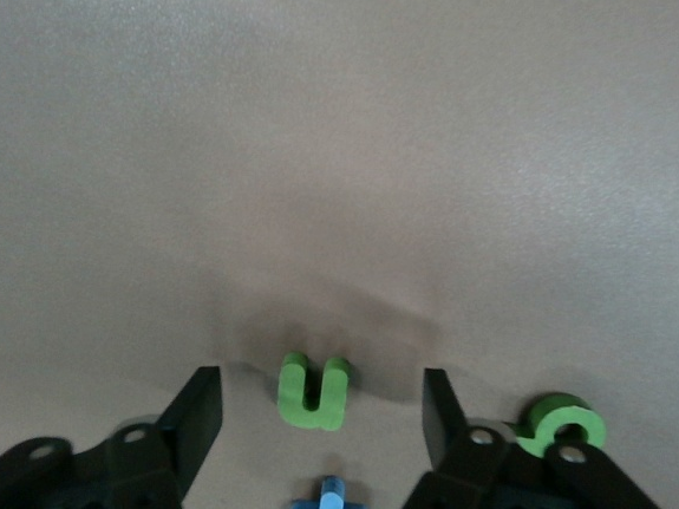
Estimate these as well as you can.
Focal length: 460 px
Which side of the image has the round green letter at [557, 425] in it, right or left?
right
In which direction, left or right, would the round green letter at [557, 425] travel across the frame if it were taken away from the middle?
right
